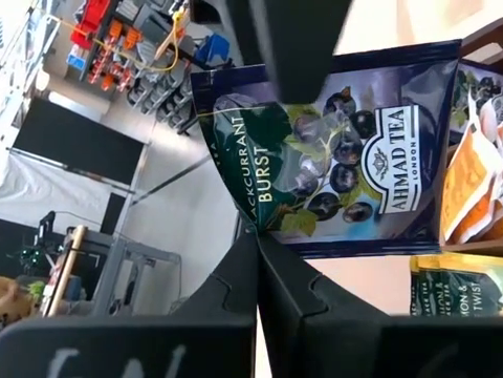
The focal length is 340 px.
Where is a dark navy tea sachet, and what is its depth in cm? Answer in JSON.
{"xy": [331, 164], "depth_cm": 10.1}
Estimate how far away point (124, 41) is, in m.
2.727
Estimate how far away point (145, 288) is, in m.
3.013
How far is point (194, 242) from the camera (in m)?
2.729
